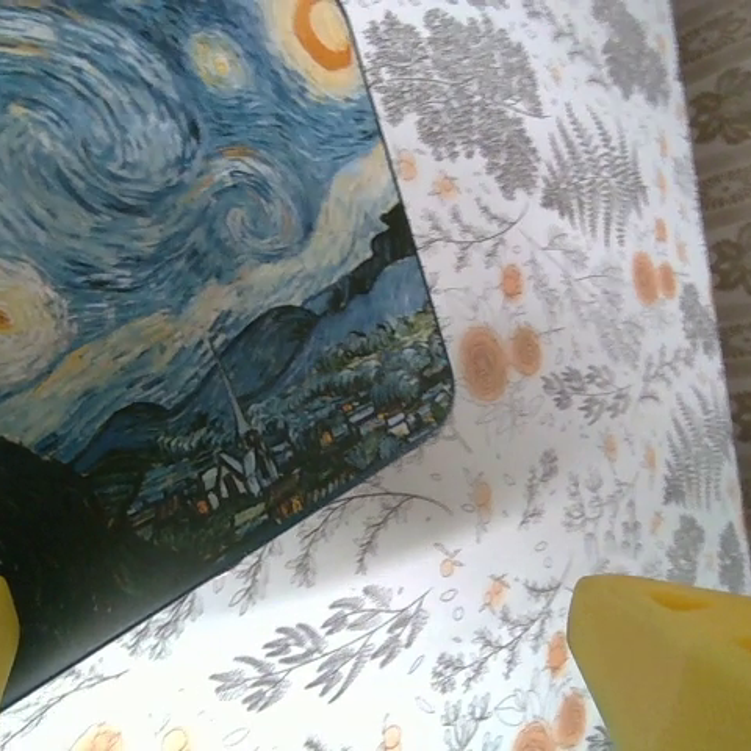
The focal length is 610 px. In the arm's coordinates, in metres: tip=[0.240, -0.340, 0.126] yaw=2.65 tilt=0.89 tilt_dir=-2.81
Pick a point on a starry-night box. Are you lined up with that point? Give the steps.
Starry-night box: at (111, 282)
Where the gripper would land, going straight down: (201, 572)
Offset right in the image ≈ -0.020 m
Offset up in the image ≈ 0.055 m
Image right, in the arm's axes = (cos(yaw), sin(yaw)) = (cos(2.65), sin(2.65)) = (-0.882, 0.472)
Image up, in the arm's axes = (-sin(yaw), cos(yaw)) = (-0.472, -0.882)
Move = offset right * image right + offset up * image up = -0.020 * (-0.882, 0.472) + 0.055 * (-0.472, -0.882) = (-0.008, -0.058) m
Target = tip + move = (0.240, -0.340) + (-0.008, -0.058) = (0.232, -0.398) m
Distance to move = sqrt((-0.008)^2 + (-0.058)^2) = 0.059 m
Lined up (within 0.02 m)? 0.059 >= 0.02, so no
